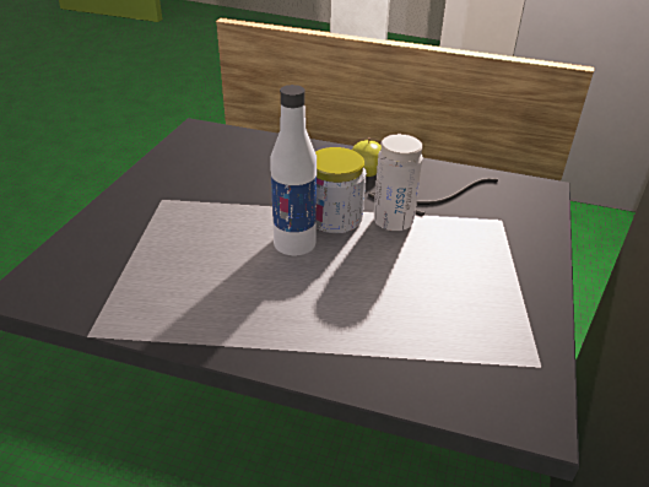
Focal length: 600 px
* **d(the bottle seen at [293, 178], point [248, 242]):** 0.15m.
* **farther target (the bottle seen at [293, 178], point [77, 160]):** Point [77, 160].
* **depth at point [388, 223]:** 0.87m.
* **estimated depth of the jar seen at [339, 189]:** 0.83m.
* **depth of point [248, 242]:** 0.86m.
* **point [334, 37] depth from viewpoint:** 1.18m.
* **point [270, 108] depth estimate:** 1.31m.
